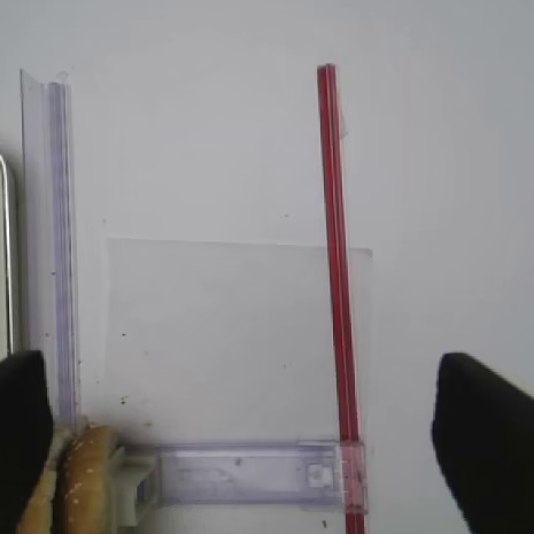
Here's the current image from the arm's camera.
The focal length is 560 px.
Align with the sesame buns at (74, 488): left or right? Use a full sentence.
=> Measured against the claw, the sesame buns at (74, 488) lies left.
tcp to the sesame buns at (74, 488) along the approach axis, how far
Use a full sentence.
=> Looking down the gripper's axis, the fingertips are behind the sesame buns at (74, 488) by 9.9 centimeters.
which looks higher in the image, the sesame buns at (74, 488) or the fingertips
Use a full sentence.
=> The fingertips are higher in the image.
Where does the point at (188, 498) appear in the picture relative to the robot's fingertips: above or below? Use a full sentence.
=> In the picture, the point at (188, 498) is below the robot's fingertips.
